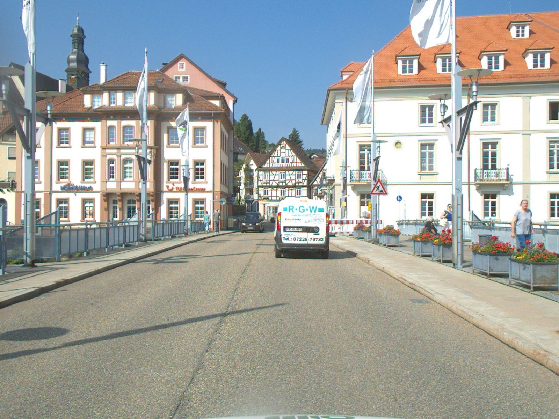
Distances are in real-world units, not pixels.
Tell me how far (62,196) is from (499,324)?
51998mm

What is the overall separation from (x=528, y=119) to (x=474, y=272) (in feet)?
105

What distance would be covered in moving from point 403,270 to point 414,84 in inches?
1207

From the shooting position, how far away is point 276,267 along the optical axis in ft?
49.1

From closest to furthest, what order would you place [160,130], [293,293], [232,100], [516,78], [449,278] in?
[293,293] < [449,278] < [516,78] < [160,130] < [232,100]

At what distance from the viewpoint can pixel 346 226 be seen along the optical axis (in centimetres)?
3699

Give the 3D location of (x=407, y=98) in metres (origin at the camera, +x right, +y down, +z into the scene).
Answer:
(9.64, -7.96, 42.29)

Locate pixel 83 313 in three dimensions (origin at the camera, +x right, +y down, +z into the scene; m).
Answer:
(-2.91, 1.47, 8.39)

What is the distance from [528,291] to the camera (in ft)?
33.2

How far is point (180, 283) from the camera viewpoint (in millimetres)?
11711

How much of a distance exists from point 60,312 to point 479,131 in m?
37.8

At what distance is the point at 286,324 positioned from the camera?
25.2ft

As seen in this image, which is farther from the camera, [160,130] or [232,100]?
[232,100]

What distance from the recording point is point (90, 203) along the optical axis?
5392 centimetres

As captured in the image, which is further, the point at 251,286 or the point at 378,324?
the point at 251,286

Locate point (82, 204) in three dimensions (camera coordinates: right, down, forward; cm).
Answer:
(-1861, -42, 5347)

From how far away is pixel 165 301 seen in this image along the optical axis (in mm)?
9549

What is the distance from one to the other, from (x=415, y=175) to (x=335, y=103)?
8016mm

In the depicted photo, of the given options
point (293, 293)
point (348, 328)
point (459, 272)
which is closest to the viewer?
point (348, 328)

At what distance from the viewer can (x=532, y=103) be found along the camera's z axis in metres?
40.8

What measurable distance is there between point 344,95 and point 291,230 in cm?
2724

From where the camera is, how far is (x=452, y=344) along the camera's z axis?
6643 millimetres

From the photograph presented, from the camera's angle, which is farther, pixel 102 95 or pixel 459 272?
pixel 102 95
